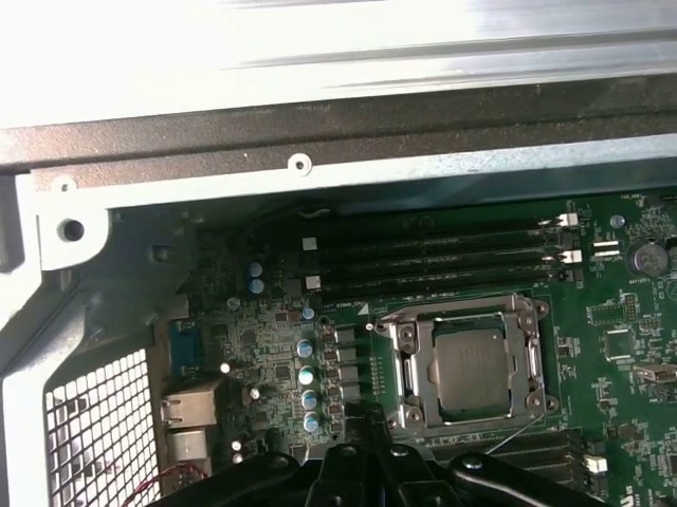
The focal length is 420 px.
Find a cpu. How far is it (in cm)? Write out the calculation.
Position in the image: (471, 364)
Edges: (465, 330), (474, 411)
Size in the image = √((474 − 465)² + (411 − 330)²) = 81 px
Real size ≈ 4.5 cm
Distance from the camera = focal length × real size ÷ size in the image = 420 × 4.5 ÷ 81 = 23.3 cm
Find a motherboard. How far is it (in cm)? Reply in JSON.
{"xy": [625, 350], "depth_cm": 24.4}
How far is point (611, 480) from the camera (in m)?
0.242
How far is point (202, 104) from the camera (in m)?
0.090
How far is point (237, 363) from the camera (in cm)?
23.4
